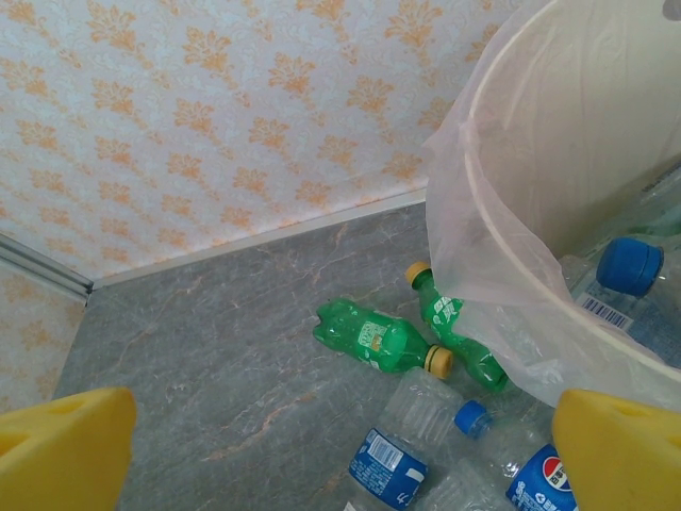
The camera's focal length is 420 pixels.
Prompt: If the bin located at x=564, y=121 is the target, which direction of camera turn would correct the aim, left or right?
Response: right

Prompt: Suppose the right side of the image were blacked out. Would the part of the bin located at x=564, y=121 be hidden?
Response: yes

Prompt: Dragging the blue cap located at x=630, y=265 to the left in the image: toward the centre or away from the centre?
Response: toward the centre

